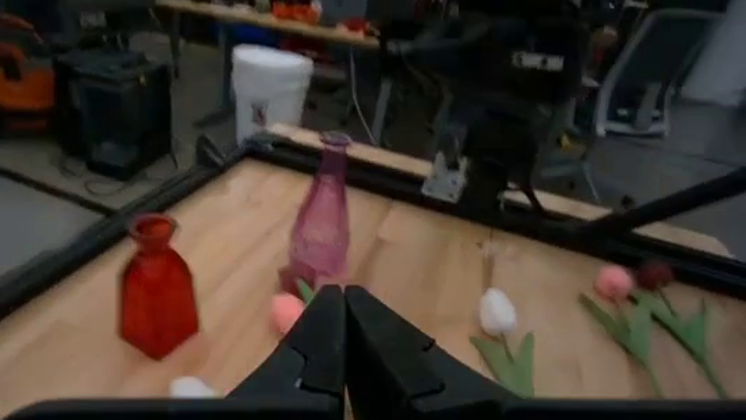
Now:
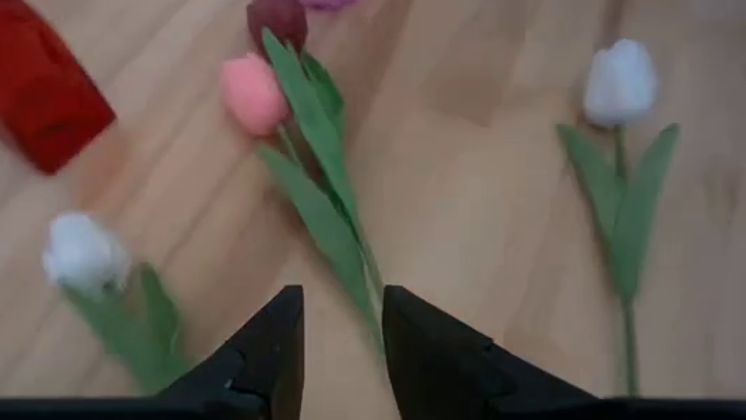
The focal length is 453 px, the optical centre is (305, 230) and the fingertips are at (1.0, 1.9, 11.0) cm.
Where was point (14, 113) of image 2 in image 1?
[158, 317]
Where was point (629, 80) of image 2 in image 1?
[500, 309]
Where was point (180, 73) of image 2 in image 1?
[239, 305]
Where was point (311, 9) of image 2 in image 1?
[318, 273]
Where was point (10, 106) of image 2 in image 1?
[158, 312]
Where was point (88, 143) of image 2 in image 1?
[181, 344]
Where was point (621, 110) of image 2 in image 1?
[501, 325]
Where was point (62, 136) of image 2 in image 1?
[173, 335]
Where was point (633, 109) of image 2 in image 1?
[507, 324]
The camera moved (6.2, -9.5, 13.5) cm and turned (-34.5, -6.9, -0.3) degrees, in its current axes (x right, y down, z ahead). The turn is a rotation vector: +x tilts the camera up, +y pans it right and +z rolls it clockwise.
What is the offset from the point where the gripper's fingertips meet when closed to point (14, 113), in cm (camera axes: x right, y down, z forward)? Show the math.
Match in image 1: (158, 317)
Lens distortion: small
With the camera's turn undone = (158, 317) rotated by (34.5, 6.9, 0.3) degrees = (210, 33)
Disparity in x = 210 − 14 = 196 px
Pixels from centre = 210 − 305 = -95 px
Depth = (focal length × move right − pixels from centre × move ahead) ÷ disparity = (453 × 6.2 − (-95) × 13.5) ÷ 196 = (2808.6 − (-1282.5)) ÷ 196 = 4091.1 ÷ 196 = 20.9 cm
Right of the camera ≈ -13.6 cm
Down from the camera ≈ -5.4 cm
From the fingertips = (right, down, depth) − fingertips = (-13.6, -5.4, 20.9) − (1.0, 1.9, 11.0) = (-14.6, -7.3, 9.9) cm
Between the fingers? no
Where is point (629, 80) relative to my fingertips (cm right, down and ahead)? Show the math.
Match in image 1: (500, 309)
Lens distortion: small
With the camera's turn undone = (500, 309) rotated by (34.5, 6.9, 0.3) degrees = (591, 19)
Disparity in y = 19 − 80 = -61 px
Pixels from centre = 19 − 230 = -211 px
Depth = (focal length × move down − pixels from centre × move ahead) ÷ disparity = (453 × (-9.5) − (-211) × 13.5) ÷ (-61) = (-4303.5 − (-2848.5)) ÷ (-61) = -1455 ÷ (-61) = 23.9 cm
Right of the camera ≈ 17.4 cm
Down from the camera ≈ -8.0 cm
From the fingertips = (right, down, depth) − fingertips = (17.4, -8.0, 23.9) − (1.0, 1.9, 11.0) = (16.4, -9.9, 12.9) cm
Between the fingers? no
